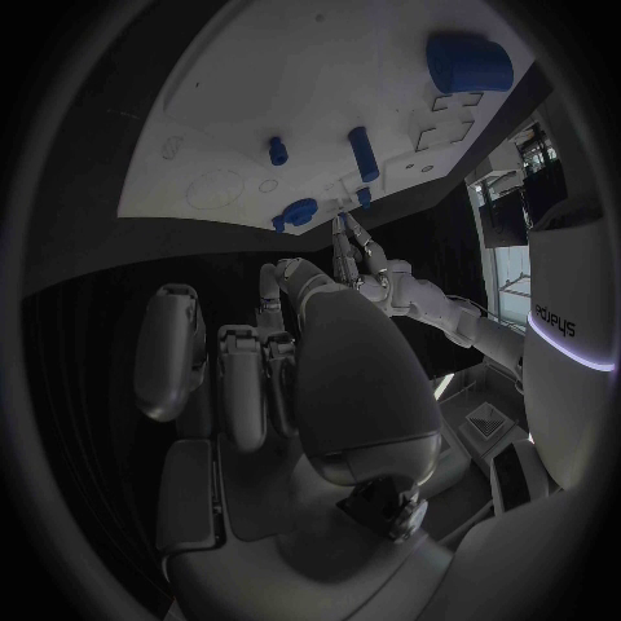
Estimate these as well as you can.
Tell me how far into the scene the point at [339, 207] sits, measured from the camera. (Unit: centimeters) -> 33.0 cm
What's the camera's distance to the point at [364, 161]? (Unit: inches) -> 4.6 in
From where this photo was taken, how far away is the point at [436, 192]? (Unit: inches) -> 15.0 in
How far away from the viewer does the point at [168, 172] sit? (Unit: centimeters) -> 9.4 cm
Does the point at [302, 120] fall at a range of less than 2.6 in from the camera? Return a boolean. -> False
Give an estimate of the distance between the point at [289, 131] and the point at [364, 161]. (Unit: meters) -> 0.062 m
